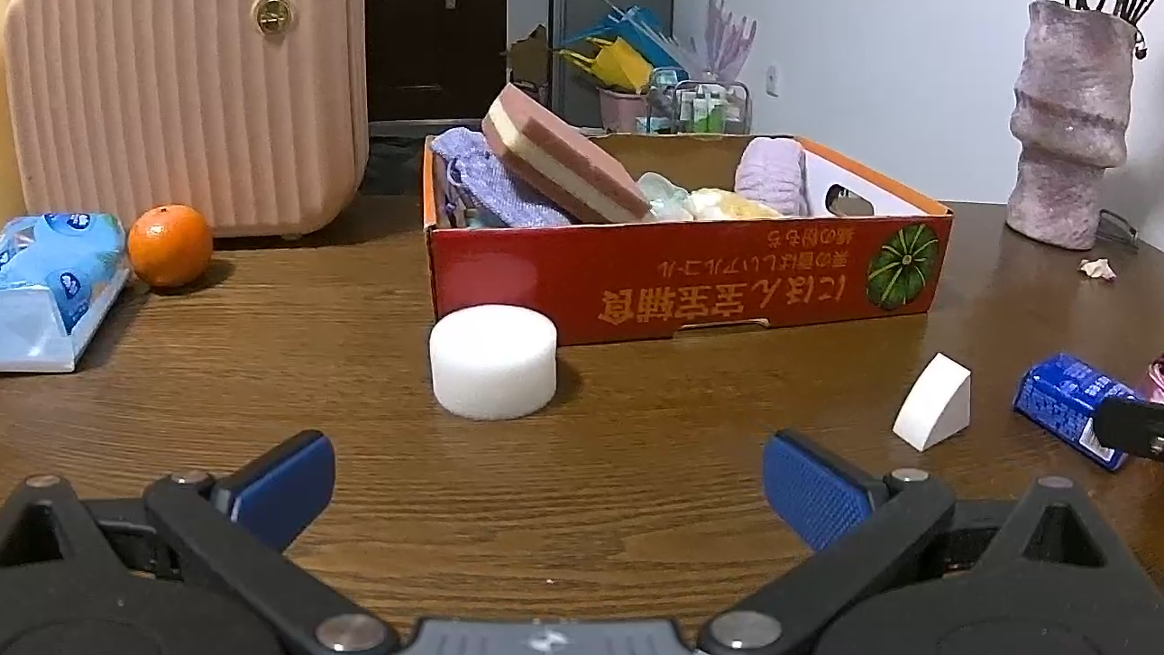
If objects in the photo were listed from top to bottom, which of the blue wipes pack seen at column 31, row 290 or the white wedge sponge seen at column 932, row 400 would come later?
the white wedge sponge
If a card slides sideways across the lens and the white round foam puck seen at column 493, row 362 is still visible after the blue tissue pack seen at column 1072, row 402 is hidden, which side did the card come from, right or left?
right
